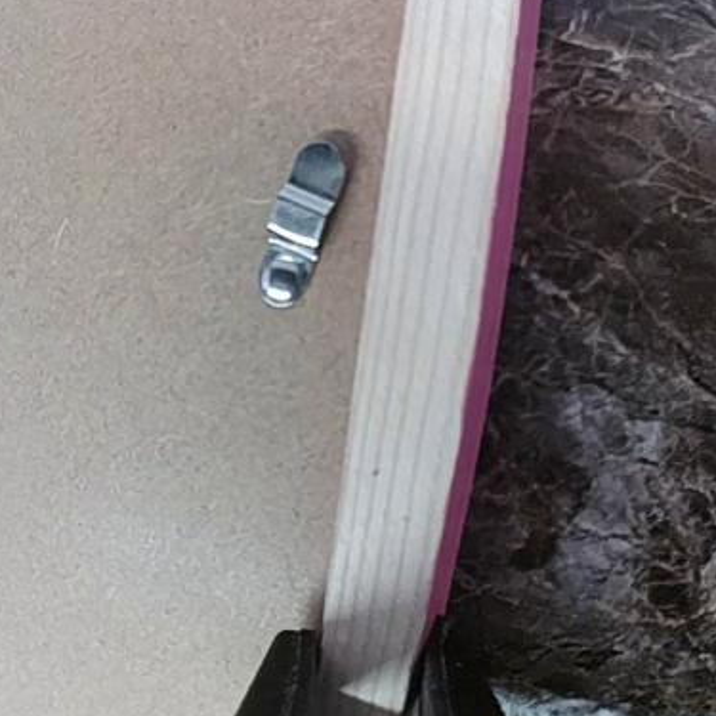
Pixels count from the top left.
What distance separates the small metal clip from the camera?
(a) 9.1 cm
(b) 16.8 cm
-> (a) 9.1 cm
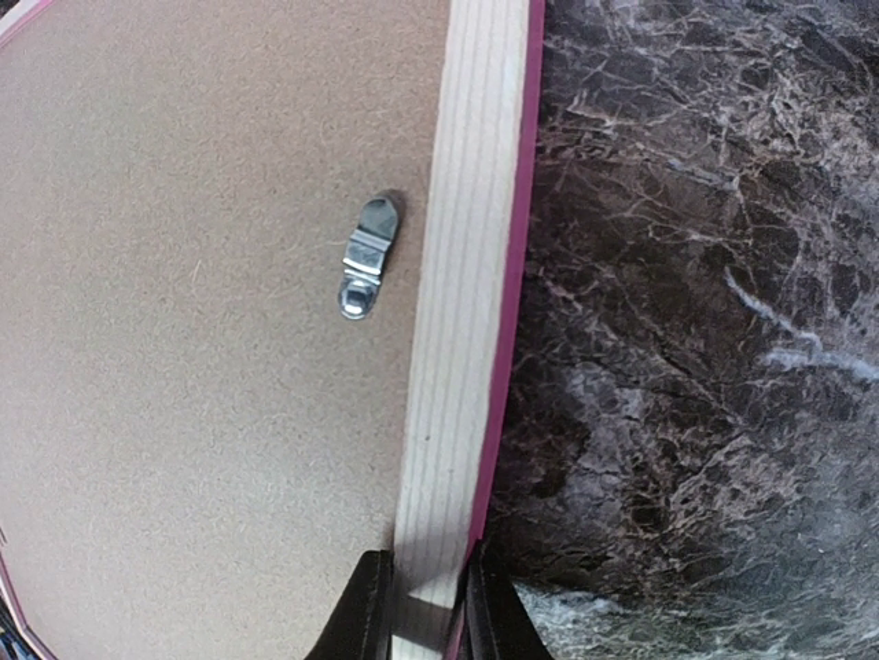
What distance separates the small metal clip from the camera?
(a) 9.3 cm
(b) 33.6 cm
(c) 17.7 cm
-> (a) 9.3 cm
